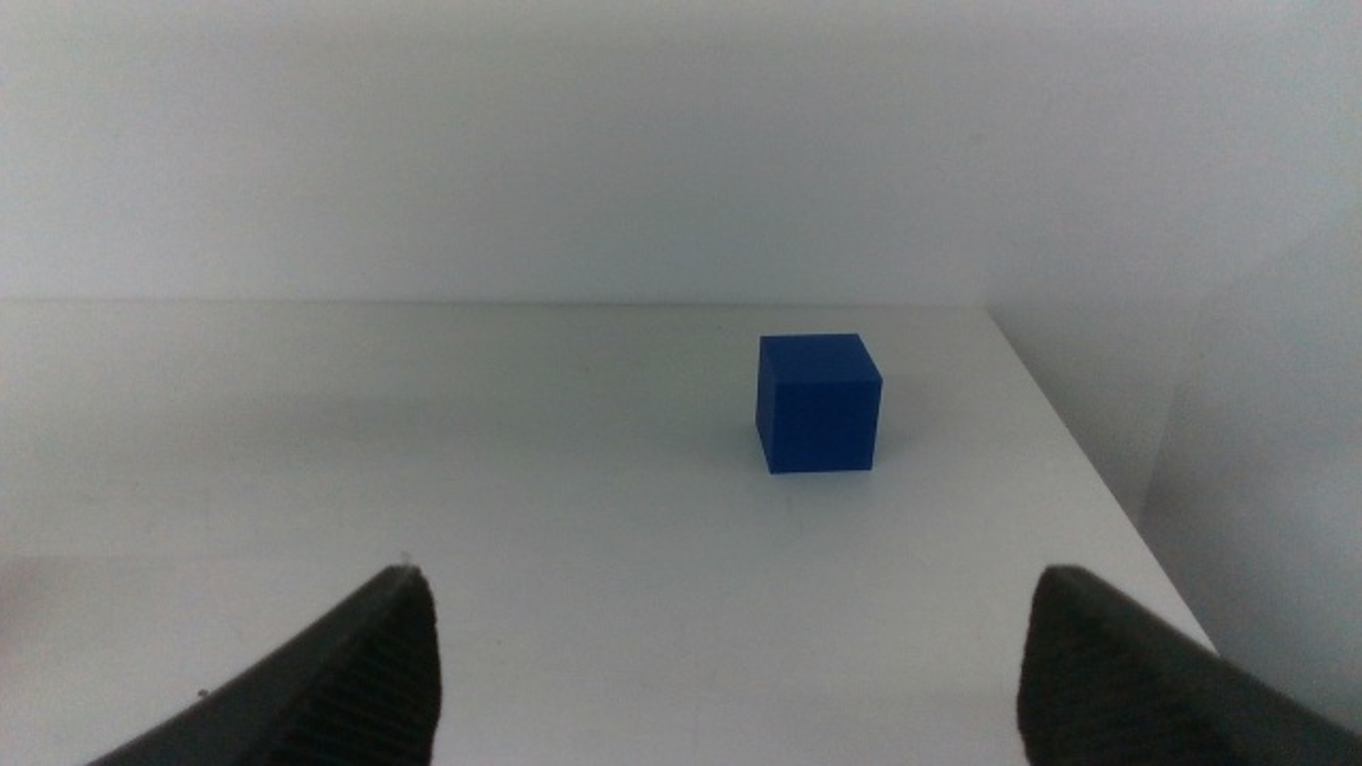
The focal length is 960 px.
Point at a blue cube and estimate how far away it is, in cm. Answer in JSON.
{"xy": [820, 401], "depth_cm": 45.2}
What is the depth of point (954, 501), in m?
0.46
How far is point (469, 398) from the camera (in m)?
0.53
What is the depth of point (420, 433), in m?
0.50
